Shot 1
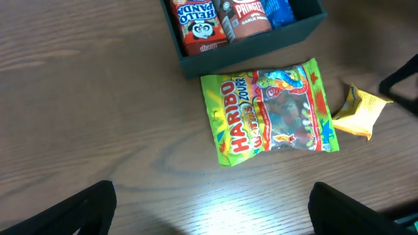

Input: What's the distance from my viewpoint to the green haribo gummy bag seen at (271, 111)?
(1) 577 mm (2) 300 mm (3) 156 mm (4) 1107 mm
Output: (2) 300 mm
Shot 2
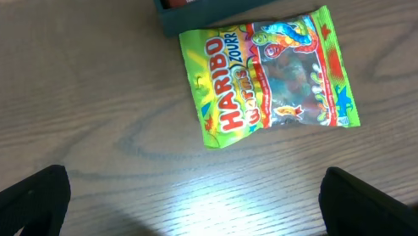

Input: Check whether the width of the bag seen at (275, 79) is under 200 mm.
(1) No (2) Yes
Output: (2) Yes
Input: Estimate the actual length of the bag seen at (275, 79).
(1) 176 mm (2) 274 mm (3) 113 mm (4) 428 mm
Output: (1) 176 mm
